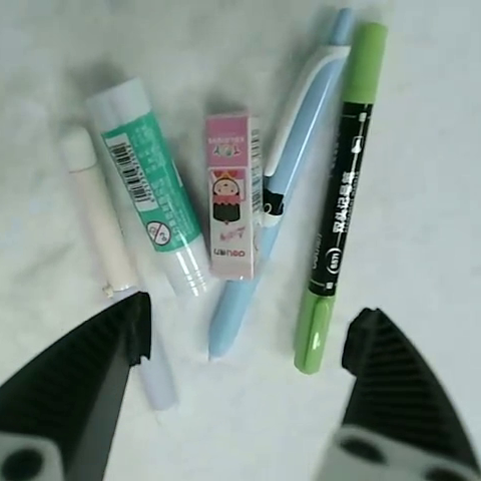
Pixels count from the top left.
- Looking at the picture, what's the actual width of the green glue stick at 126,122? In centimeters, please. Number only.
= 1.8
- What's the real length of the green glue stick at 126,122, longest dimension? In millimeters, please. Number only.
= 78
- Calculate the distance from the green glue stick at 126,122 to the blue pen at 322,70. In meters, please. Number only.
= 0.068
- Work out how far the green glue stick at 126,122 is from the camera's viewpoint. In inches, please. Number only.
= 5.6
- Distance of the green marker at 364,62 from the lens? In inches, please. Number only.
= 6.0
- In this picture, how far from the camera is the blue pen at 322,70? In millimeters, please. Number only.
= 152
